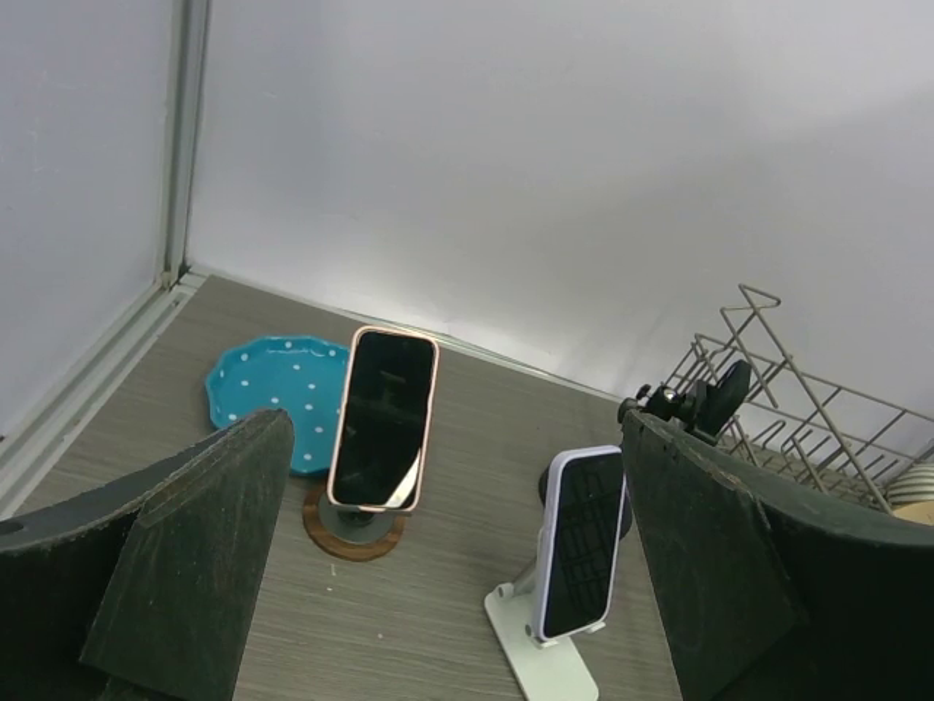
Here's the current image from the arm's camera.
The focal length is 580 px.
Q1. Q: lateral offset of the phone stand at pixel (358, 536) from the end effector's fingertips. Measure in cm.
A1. 9 centimeters left

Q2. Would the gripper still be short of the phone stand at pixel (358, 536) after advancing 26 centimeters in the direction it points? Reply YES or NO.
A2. NO

